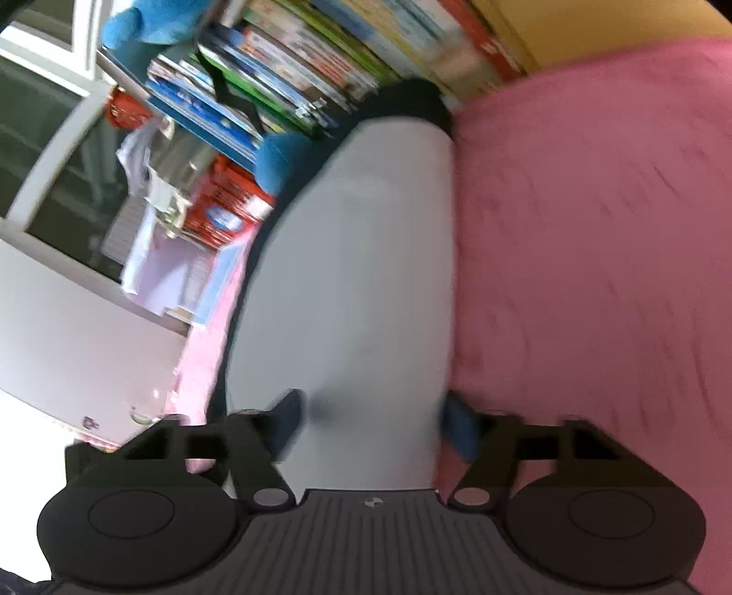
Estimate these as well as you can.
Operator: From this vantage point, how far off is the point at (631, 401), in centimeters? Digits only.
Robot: 12.1
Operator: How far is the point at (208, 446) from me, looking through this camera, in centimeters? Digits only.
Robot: 7.8
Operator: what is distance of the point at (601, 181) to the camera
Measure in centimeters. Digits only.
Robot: 16.3
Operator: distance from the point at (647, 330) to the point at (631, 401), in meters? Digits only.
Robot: 0.034
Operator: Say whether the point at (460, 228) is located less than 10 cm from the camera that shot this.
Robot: No.
